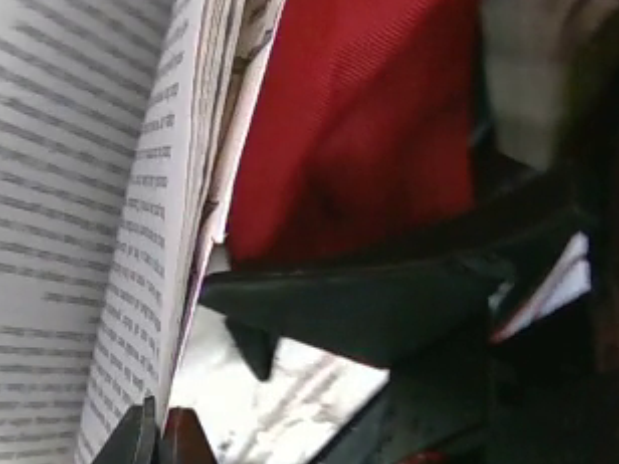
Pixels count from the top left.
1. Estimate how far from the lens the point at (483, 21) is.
293 mm
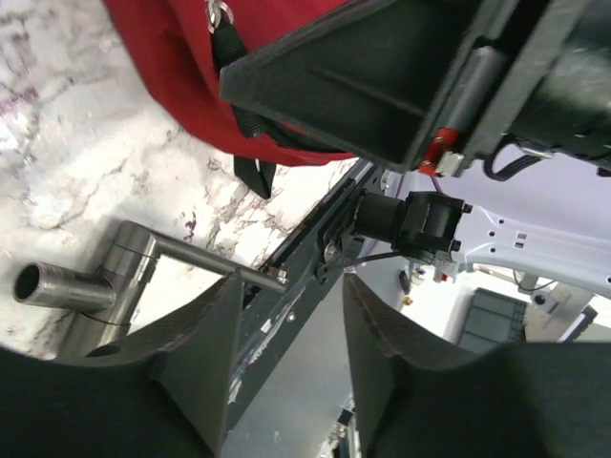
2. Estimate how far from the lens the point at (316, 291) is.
494 mm
